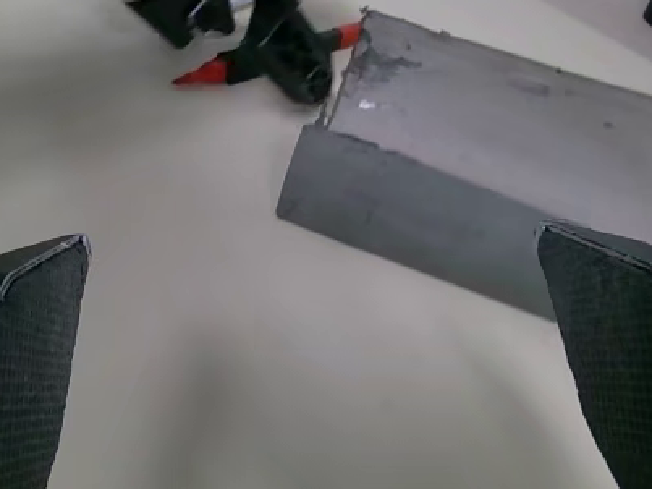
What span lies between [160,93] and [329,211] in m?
0.100

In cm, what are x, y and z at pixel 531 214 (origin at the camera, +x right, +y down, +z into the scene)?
(7.2, -1.1, 23.7)

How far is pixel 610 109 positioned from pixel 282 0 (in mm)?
150

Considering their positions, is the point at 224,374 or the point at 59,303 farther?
the point at 224,374

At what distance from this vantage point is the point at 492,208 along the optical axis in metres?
0.237

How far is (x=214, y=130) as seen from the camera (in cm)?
26.5

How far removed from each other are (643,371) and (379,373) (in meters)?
0.119

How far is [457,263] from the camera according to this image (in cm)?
24.1

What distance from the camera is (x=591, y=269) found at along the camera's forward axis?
92mm

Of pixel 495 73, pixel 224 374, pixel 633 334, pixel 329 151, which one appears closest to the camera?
pixel 633 334

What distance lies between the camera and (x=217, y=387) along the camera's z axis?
0.574ft

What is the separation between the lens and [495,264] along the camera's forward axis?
24.1cm

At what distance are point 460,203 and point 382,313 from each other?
0.054 meters

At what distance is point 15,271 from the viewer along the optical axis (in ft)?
0.238

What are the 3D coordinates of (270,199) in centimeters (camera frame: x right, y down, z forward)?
(-2.1, -1.7, 24.2)

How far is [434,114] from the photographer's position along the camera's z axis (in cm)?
30.7

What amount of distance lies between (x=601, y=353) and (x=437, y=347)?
11.9cm

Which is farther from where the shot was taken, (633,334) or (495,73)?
(495,73)

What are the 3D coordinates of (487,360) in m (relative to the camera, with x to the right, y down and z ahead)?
(0.050, 0.036, 0.208)

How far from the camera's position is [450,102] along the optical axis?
0.303 m

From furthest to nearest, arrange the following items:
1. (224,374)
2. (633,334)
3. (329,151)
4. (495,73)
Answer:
1. (495,73)
2. (329,151)
3. (224,374)
4. (633,334)

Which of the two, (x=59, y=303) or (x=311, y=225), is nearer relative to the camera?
(x=59, y=303)

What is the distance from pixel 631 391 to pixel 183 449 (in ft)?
0.365
